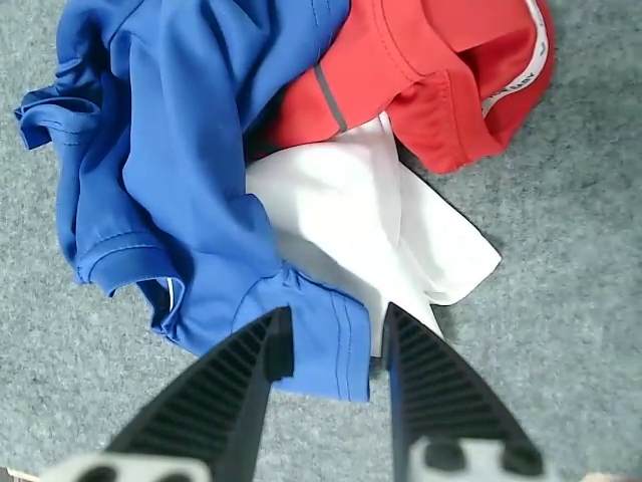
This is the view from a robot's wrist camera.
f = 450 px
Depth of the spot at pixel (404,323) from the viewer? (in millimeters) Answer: 120 millimeters from the camera.
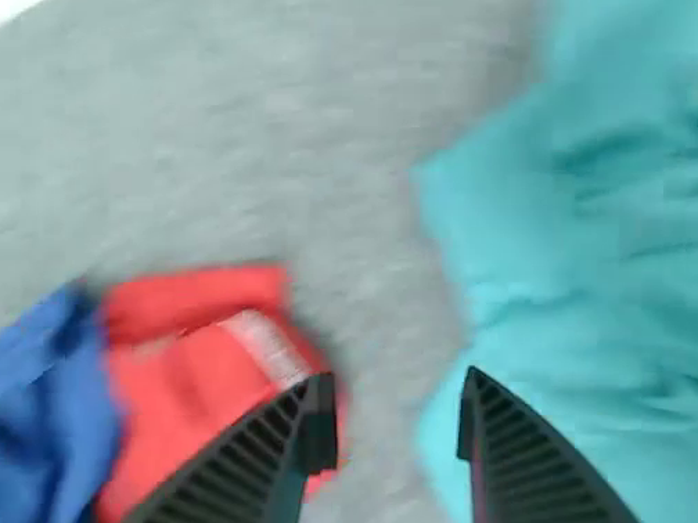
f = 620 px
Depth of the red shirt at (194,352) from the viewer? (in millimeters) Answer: 297 millimeters from the camera.
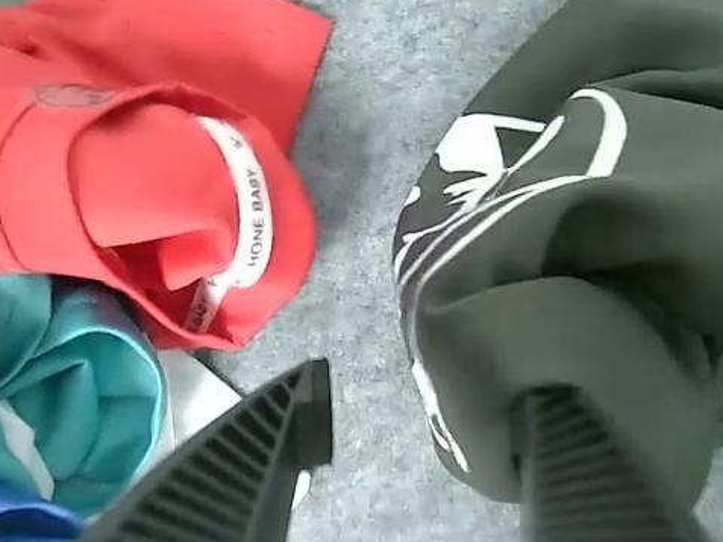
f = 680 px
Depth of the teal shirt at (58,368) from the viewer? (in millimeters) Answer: 210 millimeters from the camera.
